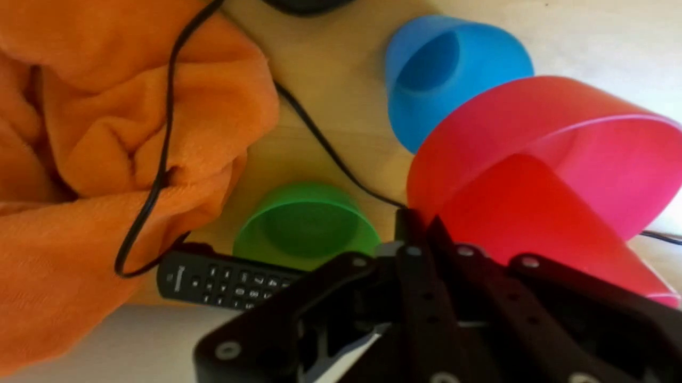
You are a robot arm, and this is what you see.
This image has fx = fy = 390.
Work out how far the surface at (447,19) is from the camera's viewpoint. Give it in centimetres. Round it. The depth is 24 centimetres.
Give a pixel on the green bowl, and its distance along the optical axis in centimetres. (306,229), 36 centimetres
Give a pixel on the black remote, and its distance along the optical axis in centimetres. (224,279), 29 centimetres
